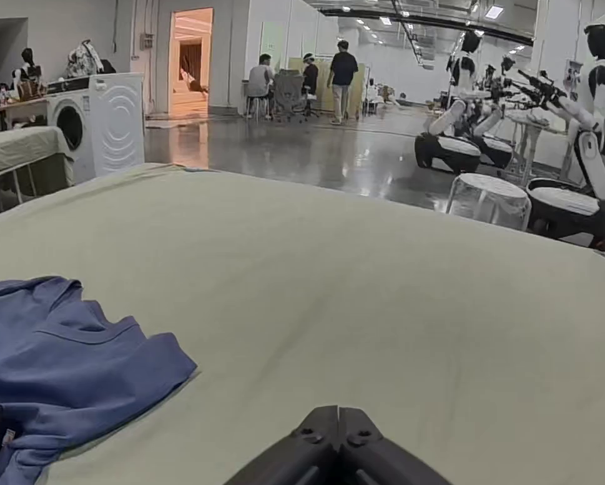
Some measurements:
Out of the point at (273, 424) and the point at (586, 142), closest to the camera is the point at (273, 424).
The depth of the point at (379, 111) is 686 cm.
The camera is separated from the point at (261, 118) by 685 cm.
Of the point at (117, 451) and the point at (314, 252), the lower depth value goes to the point at (117, 451).
